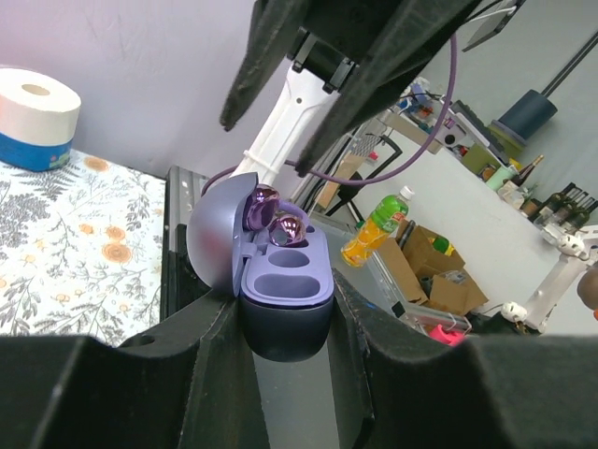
I'd like the distance from the camera to the spot at 450,192. Use a full sentence.
From the lens, the spot at 450,192 is about 2.47 metres away.
What is the depth value of the spot at 550,176? Use a full sentence.
The photo places the spot at 550,176 at a depth of 2.27 metres.
How far off is the spot at 552,77 from whoever took this picture? Use a full sentence.
The spot at 552,77 appears at a camera distance of 2.36 metres.
